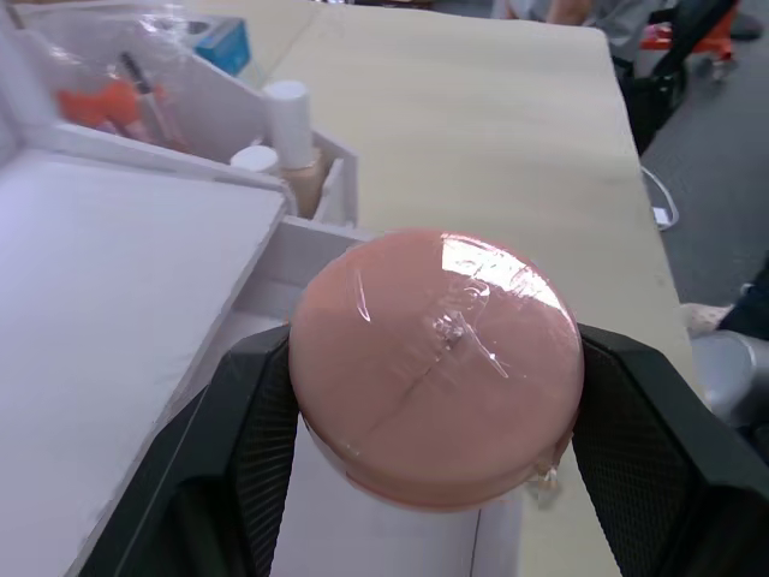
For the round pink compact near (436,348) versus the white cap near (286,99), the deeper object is the white cap.
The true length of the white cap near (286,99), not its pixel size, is 4.9 cm.
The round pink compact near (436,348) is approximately 5.3 cm in width.
